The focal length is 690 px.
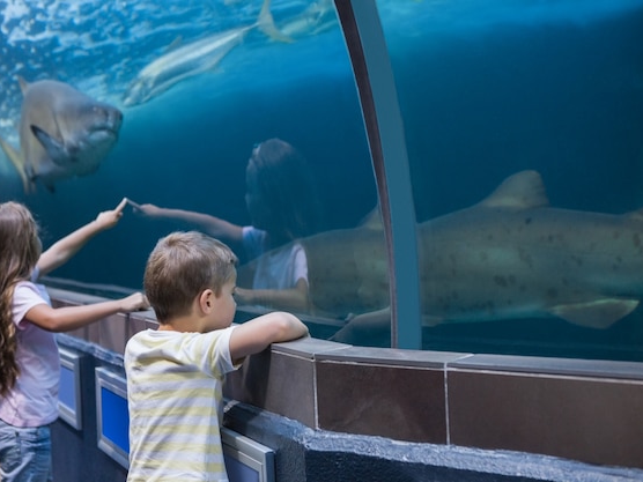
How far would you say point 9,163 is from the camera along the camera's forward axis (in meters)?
7.90

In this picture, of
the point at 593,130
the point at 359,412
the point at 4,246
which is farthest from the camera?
the point at 593,130

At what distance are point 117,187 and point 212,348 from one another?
556cm

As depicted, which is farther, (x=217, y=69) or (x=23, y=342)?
(x=217, y=69)

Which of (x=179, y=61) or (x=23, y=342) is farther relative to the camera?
(x=179, y=61)

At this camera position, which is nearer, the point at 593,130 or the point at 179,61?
the point at 593,130

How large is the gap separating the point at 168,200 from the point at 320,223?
238 centimetres

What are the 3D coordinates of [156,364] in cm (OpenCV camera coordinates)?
(-42, 31, 175)

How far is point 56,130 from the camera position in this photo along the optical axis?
6.75m

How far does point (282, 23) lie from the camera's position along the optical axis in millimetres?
4652

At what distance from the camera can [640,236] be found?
399 cm

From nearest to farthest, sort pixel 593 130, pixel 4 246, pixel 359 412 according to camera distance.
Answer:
pixel 359 412
pixel 4 246
pixel 593 130

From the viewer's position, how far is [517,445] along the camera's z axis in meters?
1.40

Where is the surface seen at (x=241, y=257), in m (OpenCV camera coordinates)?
(-0.59, 0.12, 5.11)

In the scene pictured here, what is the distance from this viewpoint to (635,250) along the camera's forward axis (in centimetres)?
398

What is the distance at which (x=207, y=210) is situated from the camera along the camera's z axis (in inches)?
261

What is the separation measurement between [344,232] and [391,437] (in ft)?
9.17

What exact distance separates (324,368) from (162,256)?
1.70 ft

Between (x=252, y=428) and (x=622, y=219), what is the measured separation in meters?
2.99

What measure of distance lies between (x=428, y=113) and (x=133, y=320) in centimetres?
340

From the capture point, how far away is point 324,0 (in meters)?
4.16

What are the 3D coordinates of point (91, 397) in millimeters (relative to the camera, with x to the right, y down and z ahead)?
(-1096, 745, 3287)

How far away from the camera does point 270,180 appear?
15.5 feet
